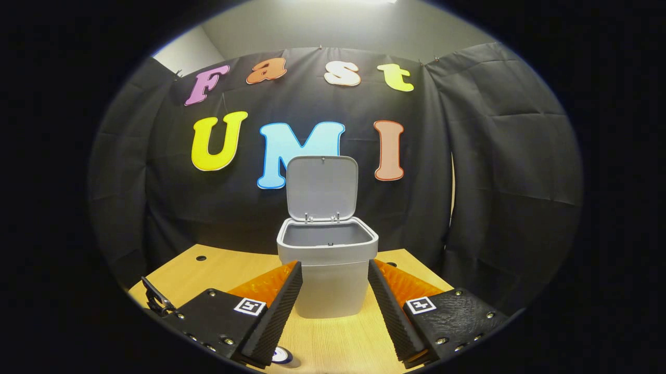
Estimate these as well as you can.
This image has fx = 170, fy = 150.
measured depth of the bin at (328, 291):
29 centimetres
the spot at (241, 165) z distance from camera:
60 centimetres
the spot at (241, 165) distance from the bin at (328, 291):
61 centimetres
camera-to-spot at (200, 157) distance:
56 centimetres
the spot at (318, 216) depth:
45 centimetres
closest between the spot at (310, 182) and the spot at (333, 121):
The spot at (310, 182)
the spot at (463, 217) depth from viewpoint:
59 centimetres
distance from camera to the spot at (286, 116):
60 centimetres
